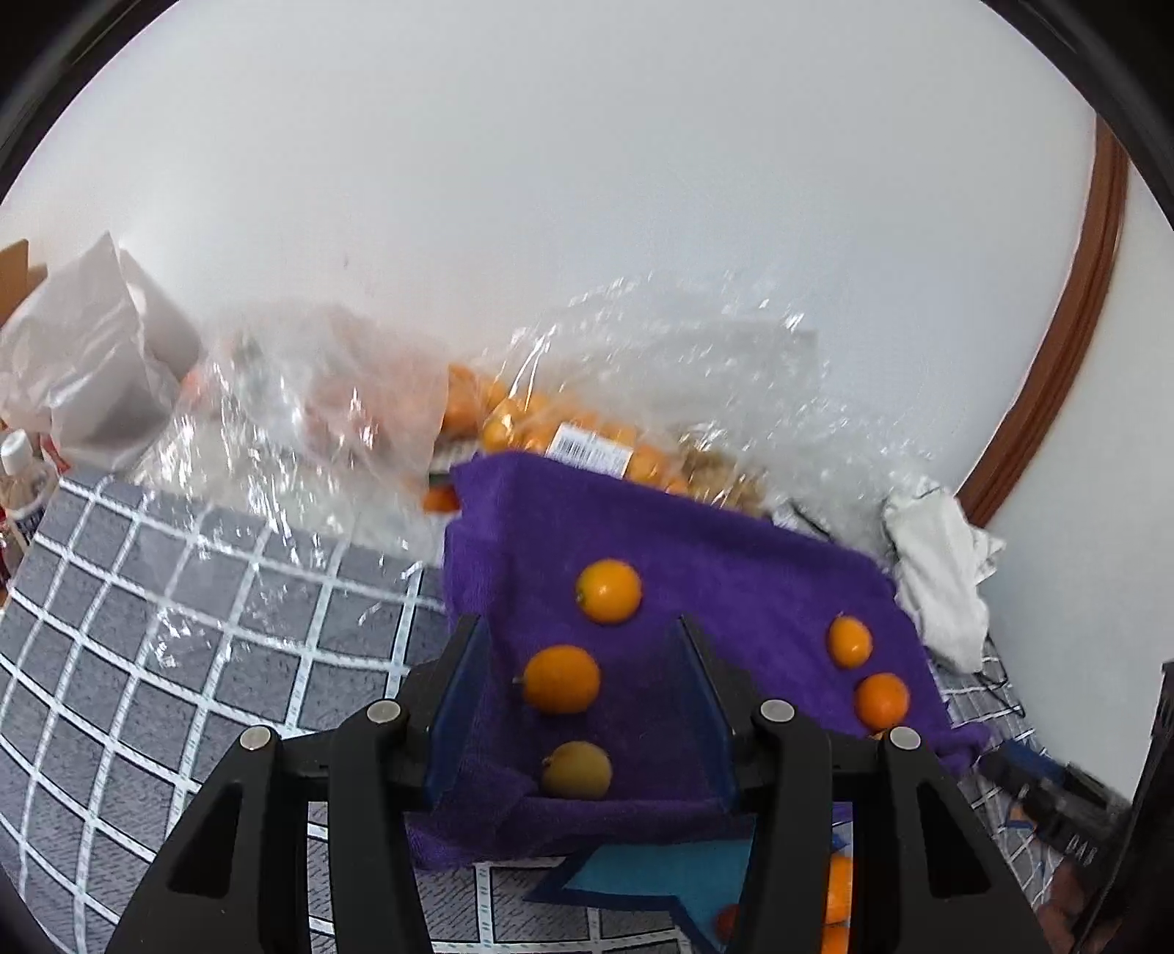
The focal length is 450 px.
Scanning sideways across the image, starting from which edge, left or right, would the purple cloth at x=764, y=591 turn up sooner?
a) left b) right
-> b
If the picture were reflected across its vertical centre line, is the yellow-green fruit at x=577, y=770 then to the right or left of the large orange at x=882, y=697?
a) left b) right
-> b
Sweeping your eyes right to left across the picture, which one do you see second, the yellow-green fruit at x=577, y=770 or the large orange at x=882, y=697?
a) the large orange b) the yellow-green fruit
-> b
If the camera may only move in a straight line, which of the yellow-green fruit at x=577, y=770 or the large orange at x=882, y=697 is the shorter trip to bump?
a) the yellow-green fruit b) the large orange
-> a
